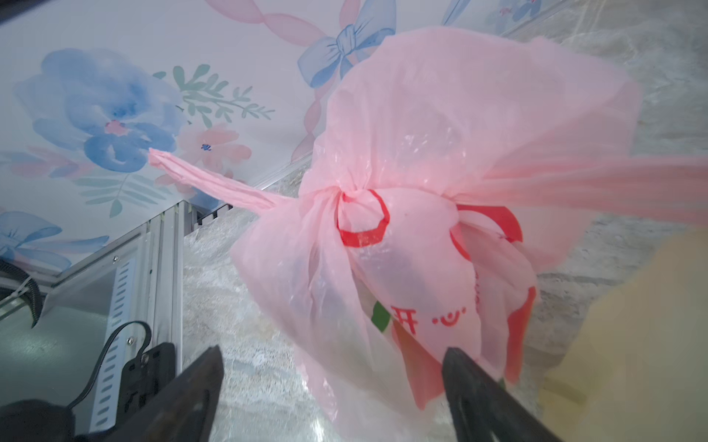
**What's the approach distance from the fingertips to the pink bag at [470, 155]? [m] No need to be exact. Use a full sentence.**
Moving straight along its axis, the tool tip reaches the level of the pink bag at [470, 155] after 0.05 metres.

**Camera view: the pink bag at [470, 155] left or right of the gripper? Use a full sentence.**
In this image, the pink bag at [470, 155] sits on the gripper's right.

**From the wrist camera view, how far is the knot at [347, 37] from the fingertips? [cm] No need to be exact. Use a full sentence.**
The knot at [347, 37] is located 35 centimetres from the end effector's fingertips.

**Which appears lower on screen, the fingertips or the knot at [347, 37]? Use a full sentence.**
The fingertips are lower in the image.

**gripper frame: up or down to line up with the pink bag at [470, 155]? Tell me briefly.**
Go up.

